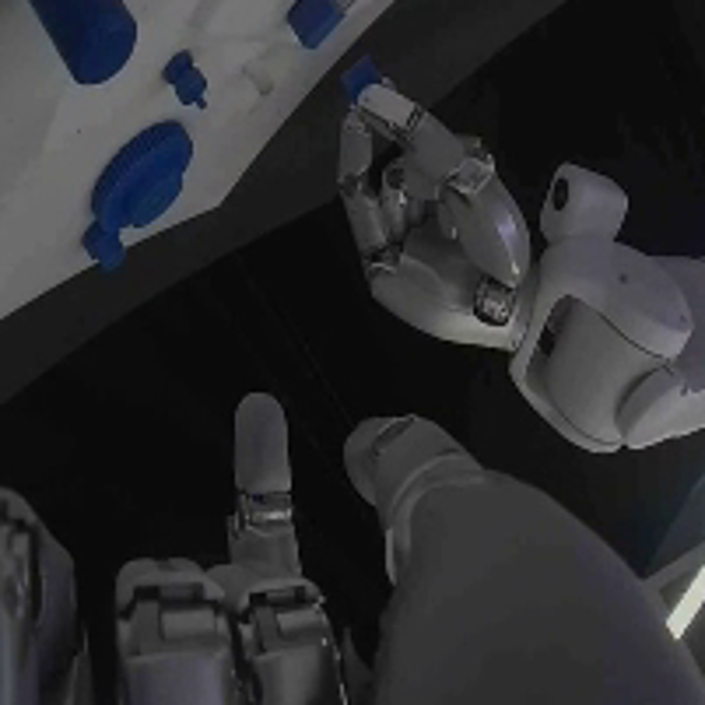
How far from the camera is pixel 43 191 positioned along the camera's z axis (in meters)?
0.196

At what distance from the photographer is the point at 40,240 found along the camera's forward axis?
22.4 centimetres

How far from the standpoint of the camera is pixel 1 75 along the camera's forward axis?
114mm

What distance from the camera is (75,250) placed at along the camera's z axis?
0.264 m

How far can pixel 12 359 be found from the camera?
0.301 meters

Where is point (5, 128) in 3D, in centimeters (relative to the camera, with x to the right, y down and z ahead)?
(-11.2, -6.7, 13.1)

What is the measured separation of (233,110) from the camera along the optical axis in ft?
0.938

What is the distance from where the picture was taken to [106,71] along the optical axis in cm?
9.5

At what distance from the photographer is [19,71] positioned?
0.120m

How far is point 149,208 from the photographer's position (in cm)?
25.4
